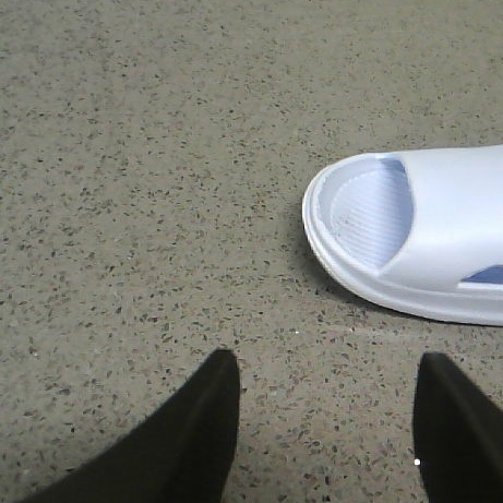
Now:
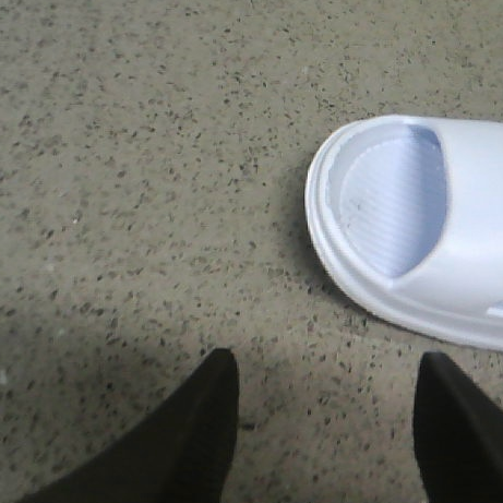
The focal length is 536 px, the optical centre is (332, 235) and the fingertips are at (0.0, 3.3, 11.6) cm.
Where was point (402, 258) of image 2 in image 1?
[384, 256]
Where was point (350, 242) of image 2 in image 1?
[342, 246]
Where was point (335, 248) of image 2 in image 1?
[330, 250]
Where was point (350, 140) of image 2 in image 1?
[333, 173]
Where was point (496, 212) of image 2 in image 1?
[453, 208]
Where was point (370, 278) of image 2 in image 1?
[361, 270]
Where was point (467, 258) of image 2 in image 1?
[434, 243]
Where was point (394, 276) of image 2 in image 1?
[379, 267]
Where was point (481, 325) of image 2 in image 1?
[459, 300]
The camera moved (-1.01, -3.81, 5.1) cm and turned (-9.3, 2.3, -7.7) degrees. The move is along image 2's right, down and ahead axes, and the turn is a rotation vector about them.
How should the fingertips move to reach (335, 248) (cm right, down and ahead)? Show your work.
Same point in image 1: (330, 250)
Lens distortion: small
Without the rotation = (330, 250) rotated by (9.3, -2.3, 7.7) degrees = (312, 161)
Parallax in y = 161 - 248 = -87 px
Pixels from centre = 161 - 235 = -74 px
Depth = (focal length × move down - pixels from centre × move ahead) / parallax = (536 × (-3.81) - (-74) × 5.1) / (-87) = (-2042.16 - (-377.4)) / (-87) = -1664.76 / (-87) = 19.1 cm
Right of the camera = (x - centre x) × depth / focal length = (335 - 332) × 19.1 / 536 = 0.1 cm
Down from the camera = (y - centre y) × depth / focal length = (248 - 235) × 19.1 / 536 = 0.5 cm
From the fingertips = (right, down, depth) - fingertips = (0.1, 0.5, 19.1) - (0.0, 3.3, 11.6) = (0.1, -2.8, 7.5) cm
If I closed now, would that point be between the fingertips? no
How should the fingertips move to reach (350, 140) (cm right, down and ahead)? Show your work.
Same point in image 1: (333, 173)
Lens distortion: small
Without the rotation = (333, 173) rotated by (9.3, -2.3, 7.7) degrees = (326, 82)
Parallax in y = 82 - 140 = -58 px
Pixels from centre = 82 - 235 = -153 px
Depth = (focal length × move down - pixels from centre × move ahead) / parallax = (536 × (-3.81) - (-153) × 5.1) / (-58) = (-2042.16 - (-780.3)) / (-58) = -1261.86 / (-58) = 21.8 cm
Right of the camera = (x - centre x) × depth / focal length = (350 - 332) × 21.8 / 536 = 0.7 cm
Down from the camera = (y - centre y) × depth / focal length = (140 - 235) × 21.8 / 536 = -3.9 cm
From the fingertips = (right, down, depth) - fingertips = (0.7, -3.9, 21.8) - (0.0, 3.3, 11.6) = (0.7, -7.2, 10.2) cm
If I closed now, would that point be between the fingertips? no
